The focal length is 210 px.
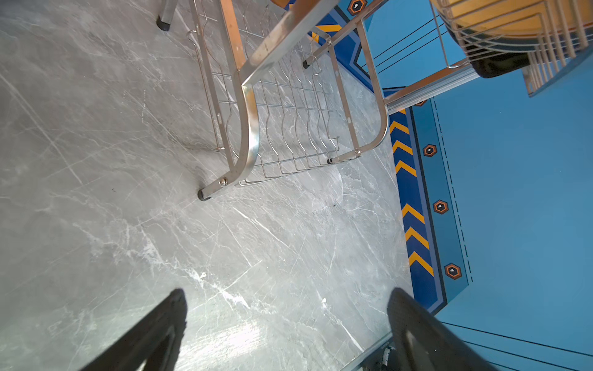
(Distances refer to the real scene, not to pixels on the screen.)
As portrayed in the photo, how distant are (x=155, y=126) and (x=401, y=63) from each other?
763mm

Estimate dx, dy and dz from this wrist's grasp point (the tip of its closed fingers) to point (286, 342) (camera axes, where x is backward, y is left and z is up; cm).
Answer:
(-23.6, 0.4, -18.6)

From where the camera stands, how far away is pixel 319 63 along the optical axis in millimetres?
553

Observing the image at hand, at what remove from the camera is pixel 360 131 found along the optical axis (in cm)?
64.2

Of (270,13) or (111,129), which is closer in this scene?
(111,129)

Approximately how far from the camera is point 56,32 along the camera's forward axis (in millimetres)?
213

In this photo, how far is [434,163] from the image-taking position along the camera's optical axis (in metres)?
0.756

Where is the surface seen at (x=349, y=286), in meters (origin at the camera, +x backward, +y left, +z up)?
(-0.466, -0.136, -0.219)

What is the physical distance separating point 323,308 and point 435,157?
26.14 inches

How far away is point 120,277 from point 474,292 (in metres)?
0.883

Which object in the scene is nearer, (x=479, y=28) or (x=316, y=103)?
(x=479, y=28)

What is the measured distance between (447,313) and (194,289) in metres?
0.807

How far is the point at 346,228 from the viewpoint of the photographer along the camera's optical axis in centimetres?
49.9

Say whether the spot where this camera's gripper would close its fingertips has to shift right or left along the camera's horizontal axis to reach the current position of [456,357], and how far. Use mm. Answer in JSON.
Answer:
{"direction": "right", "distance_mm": 50}

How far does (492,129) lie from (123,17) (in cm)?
93.7

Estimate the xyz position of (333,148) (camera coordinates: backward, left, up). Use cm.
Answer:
(-52.1, -11.0, 7.8)

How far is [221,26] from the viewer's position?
0.574 feet

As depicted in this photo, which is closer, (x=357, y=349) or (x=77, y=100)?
(x=77, y=100)

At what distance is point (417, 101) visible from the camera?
2.681 ft

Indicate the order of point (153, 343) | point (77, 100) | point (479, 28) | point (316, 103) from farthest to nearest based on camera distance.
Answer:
1. point (316, 103)
2. point (77, 100)
3. point (479, 28)
4. point (153, 343)

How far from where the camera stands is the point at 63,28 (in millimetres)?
217

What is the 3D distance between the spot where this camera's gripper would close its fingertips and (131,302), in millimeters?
212

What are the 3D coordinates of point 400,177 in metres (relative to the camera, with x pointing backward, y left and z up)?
(-0.831, -0.446, 0.018)

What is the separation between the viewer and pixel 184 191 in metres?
0.268

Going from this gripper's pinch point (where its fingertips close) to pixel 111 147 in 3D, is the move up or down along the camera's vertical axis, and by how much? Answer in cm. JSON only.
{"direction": "up", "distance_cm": 8.6}

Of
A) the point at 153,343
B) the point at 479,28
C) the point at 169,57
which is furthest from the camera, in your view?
the point at 169,57

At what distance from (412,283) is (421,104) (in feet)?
2.081
